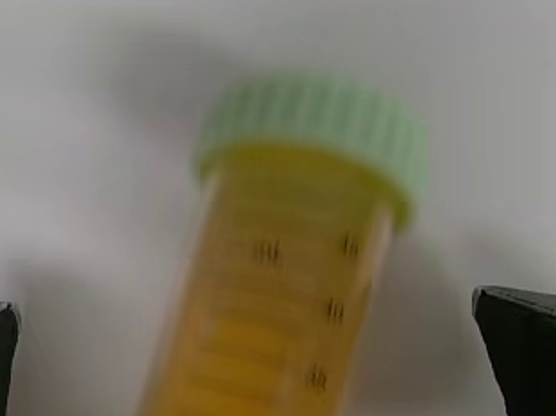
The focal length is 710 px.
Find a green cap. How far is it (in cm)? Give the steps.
Position in the image: (336, 116)
Edges: (214, 112), (426, 164)
Apparent span = sqrt((426 - 214)^2 + (164 - 112)^2) = 218 px
True span ≈ 3.2 cm
Depth = focal length * true span / apparent span = 710 * 3.2 / 218 = 10.4 cm
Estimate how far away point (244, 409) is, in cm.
9.0
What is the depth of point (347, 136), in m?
0.097
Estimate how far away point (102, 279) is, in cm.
11.7
